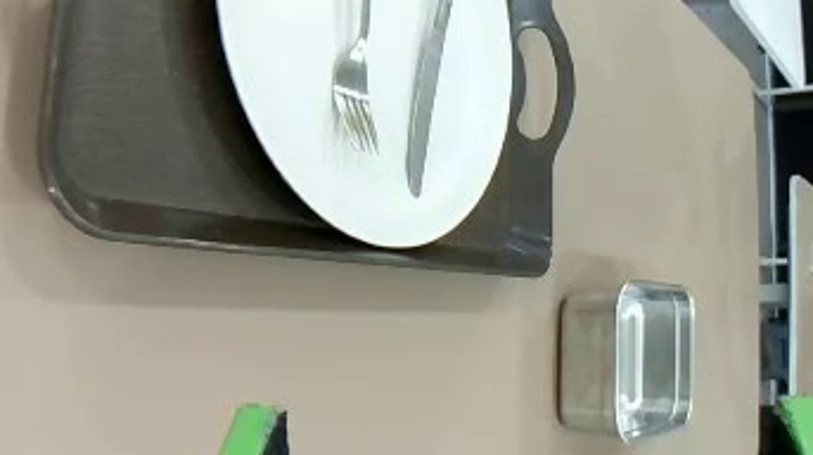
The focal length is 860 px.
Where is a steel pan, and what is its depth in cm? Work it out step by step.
Pixel: (624, 363)
Edges: (626, 283), (626, 441)
Size in pixels = 441 - 283 = 158 px
True size ≈ 12.1 cm
Distance = focal length * true size / size in pixels = 860 * 12.1 / 158 = 65.9 cm
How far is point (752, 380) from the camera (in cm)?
117.9
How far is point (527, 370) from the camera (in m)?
0.618
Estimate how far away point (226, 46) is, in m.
0.354
